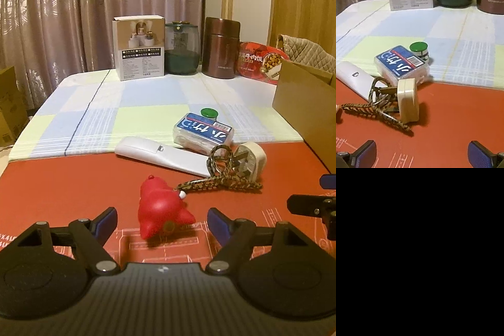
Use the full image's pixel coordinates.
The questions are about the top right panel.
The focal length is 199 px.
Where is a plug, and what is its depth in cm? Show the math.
Pixel: (407, 100)
Endpoints: (405, 79), (410, 122)
Size in pixels = sqrt((410 - 405)^2 + (122 - 79)^2) = 43 px
Physical size ≈ 5.1 cm
Depth = focal length * physical size / size in pixels = 199 * 5.1 / 43 = 23.6 cm
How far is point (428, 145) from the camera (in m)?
0.219
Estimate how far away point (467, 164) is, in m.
0.195
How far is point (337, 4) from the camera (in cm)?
159.1
